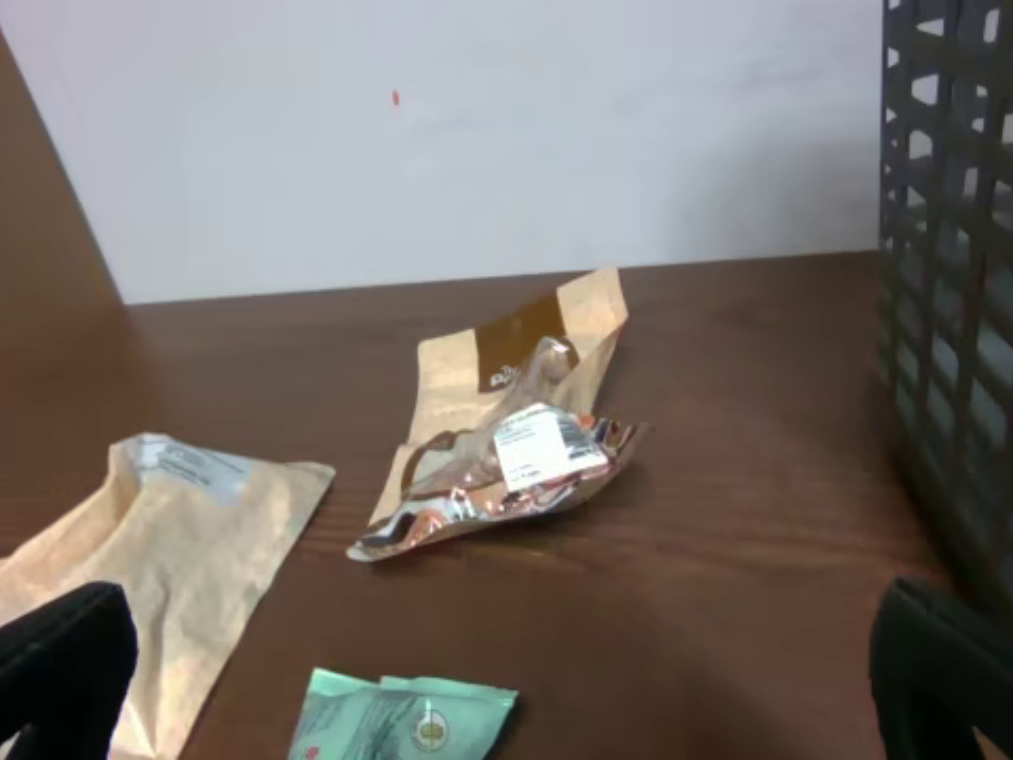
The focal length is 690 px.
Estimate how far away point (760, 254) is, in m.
0.58
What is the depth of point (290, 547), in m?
0.37
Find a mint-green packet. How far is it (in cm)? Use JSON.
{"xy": [399, 718], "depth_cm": 23.2}
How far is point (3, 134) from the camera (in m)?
0.60
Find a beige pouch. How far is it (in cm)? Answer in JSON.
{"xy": [184, 530], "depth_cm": 34.8}
